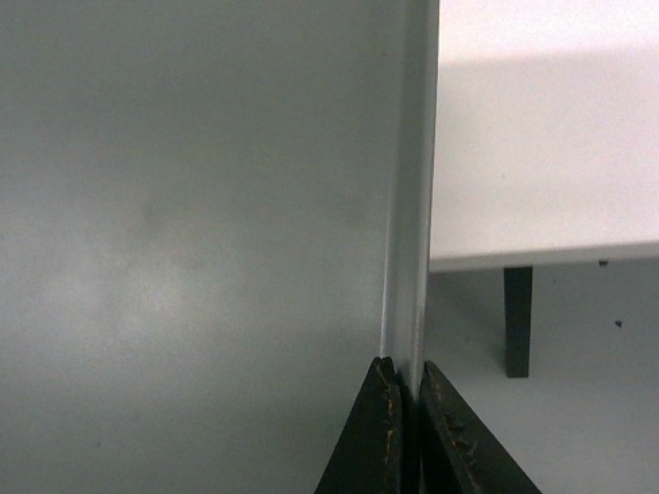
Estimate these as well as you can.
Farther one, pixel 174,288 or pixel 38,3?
pixel 38,3

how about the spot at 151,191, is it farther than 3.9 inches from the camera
yep

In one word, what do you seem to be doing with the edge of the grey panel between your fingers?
gripping

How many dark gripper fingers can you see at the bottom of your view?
two

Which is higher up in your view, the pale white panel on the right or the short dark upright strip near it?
the pale white panel

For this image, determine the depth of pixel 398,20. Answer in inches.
4.9 inches

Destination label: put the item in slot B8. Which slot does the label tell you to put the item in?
slot B8

